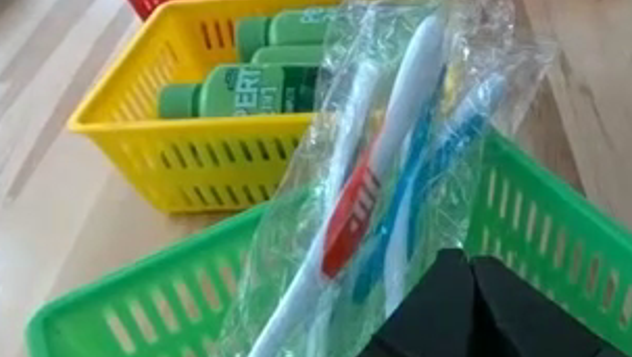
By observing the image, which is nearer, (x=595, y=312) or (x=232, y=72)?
(x=595, y=312)

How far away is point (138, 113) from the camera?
1.209 ft

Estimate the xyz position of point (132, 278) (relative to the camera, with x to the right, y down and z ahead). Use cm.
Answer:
(-6.1, 3.4, 23.6)

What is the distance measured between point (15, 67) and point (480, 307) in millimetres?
540

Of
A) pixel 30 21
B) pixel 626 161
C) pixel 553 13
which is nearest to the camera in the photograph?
pixel 626 161

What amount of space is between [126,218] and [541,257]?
22.1cm

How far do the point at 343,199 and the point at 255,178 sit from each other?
0.126 meters

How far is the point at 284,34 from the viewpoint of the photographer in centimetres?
35.8

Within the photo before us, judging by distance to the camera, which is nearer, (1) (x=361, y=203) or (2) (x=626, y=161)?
(1) (x=361, y=203)

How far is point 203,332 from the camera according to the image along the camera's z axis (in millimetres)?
250

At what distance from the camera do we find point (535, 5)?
46.2 cm

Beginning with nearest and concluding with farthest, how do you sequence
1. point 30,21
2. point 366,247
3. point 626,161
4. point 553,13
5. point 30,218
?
point 366,247, point 626,161, point 30,218, point 553,13, point 30,21

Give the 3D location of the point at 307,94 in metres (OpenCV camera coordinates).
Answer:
(-0.003, -0.039, 0.318)

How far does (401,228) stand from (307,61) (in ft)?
0.483

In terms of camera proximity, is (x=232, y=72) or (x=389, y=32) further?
(x=232, y=72)

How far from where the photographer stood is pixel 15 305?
334mm

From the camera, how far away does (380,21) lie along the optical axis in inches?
9.60

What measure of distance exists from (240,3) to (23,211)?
0.166 meters

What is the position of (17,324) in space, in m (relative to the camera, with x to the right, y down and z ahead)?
(-0.133, 0.066, 0.323)

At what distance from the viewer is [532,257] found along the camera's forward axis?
0.810 feet

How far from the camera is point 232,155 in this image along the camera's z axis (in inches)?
12.61

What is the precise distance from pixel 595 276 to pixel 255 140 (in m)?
0.159

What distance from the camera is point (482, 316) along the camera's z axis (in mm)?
83
